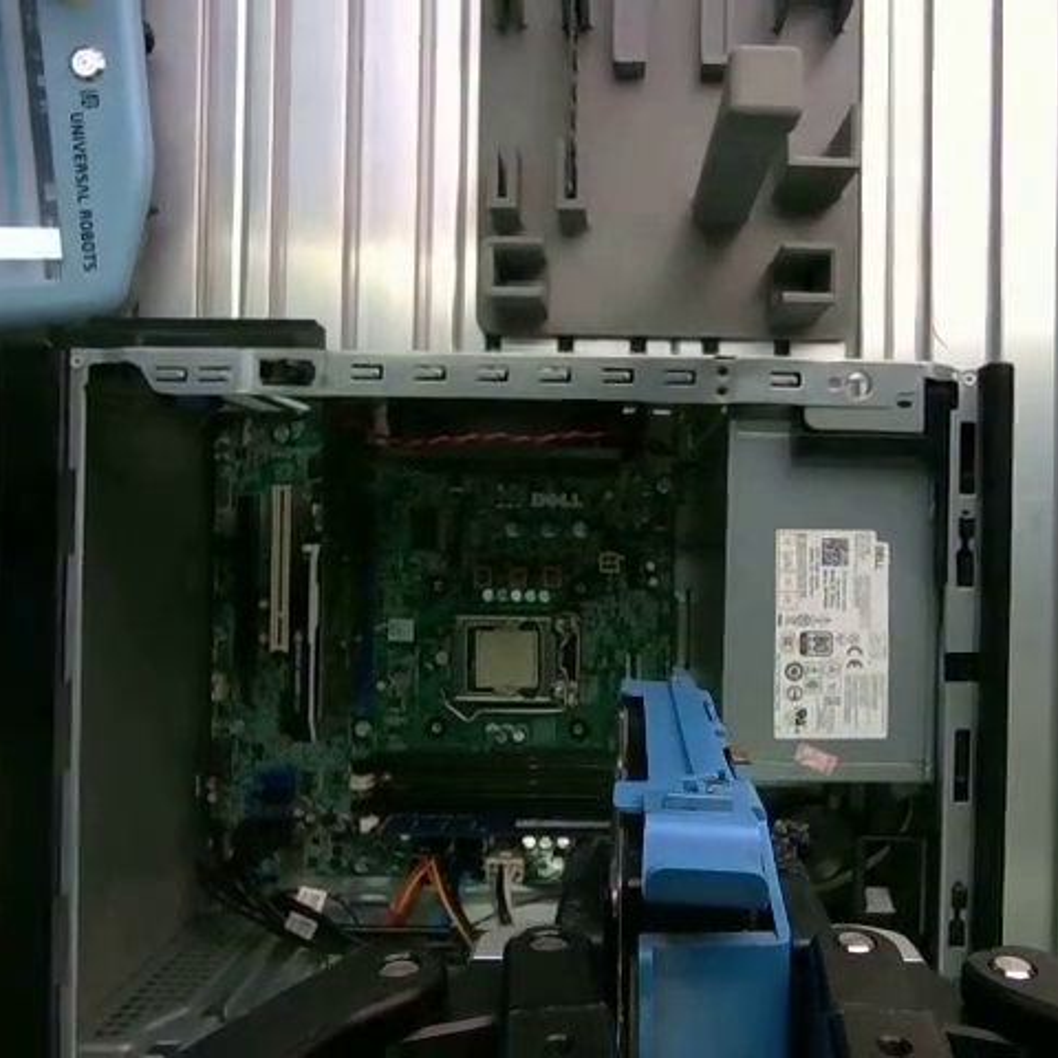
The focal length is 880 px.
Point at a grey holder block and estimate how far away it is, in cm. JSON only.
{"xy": [761, 98], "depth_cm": 33.5}
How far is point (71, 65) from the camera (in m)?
0.43
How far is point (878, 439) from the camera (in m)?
0.32
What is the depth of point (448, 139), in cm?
47.4
